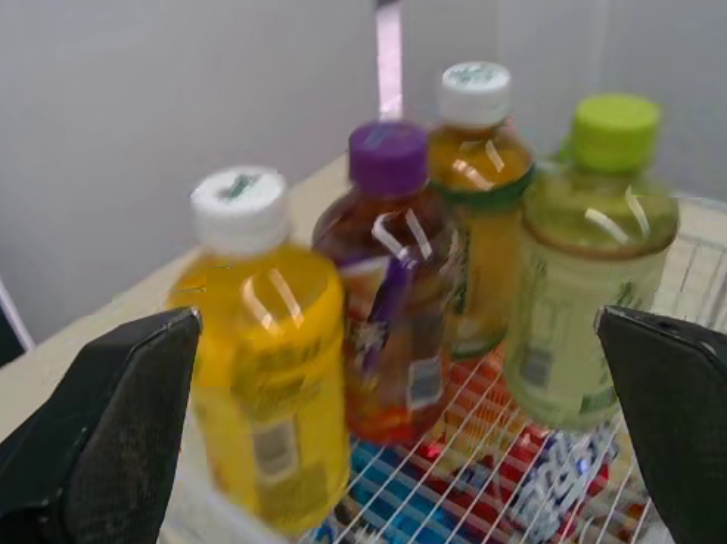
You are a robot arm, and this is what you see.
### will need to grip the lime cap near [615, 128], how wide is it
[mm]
30 millimeters

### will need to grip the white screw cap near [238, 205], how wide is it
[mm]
30 millimeters

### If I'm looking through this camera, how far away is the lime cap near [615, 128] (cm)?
20.6 centimeters

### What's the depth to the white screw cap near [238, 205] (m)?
0.181 meters

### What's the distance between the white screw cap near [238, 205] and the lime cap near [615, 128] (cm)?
13.5 centimeters

